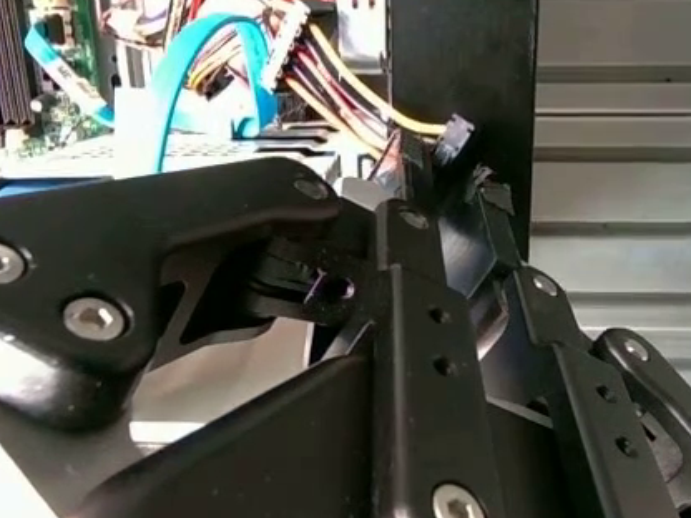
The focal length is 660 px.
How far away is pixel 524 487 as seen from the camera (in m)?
0.08

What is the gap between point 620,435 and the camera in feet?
0.29

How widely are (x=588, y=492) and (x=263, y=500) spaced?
0.04 meters

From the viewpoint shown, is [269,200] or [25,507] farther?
[269,200]

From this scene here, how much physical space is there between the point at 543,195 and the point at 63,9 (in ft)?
0.85

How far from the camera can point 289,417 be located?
0.246ft

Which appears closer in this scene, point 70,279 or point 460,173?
point 70,279

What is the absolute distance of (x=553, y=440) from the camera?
91mm

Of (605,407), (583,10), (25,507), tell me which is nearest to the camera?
(25,507)

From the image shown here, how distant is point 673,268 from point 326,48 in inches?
10.75

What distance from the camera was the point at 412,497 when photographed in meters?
0.07

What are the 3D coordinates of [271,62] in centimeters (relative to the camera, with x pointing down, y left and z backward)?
(-5.0, 1.8, -16.6)

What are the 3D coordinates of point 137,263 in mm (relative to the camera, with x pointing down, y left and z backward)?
(0, 26, -84)

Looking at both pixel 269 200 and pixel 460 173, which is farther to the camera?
pixel 460 173

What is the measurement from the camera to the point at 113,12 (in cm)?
33.0

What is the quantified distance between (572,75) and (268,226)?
26.8 centimetres

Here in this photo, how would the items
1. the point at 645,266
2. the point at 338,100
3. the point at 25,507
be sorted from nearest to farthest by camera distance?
the point at 25,507
the point at 338,100
the point at 645,266

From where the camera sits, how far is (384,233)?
118 millimetres

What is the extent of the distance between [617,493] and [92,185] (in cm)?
7.9

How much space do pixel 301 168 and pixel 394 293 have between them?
3.6 centimetres

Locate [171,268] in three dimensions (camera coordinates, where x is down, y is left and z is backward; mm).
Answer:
(1, 24, -92)

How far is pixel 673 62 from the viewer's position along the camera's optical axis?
1.041 feet

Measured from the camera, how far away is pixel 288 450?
0.233 ft
